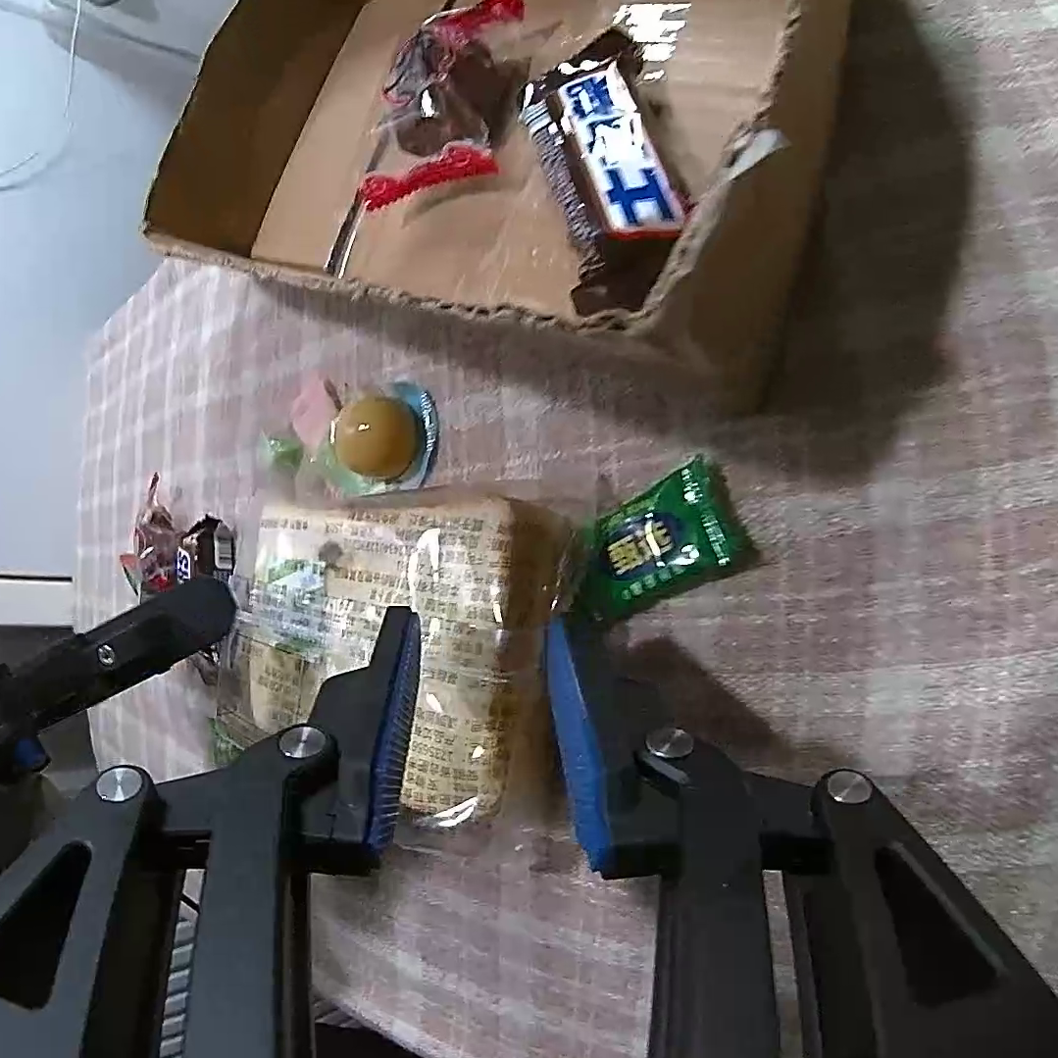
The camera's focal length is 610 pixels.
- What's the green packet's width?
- about 24 mm
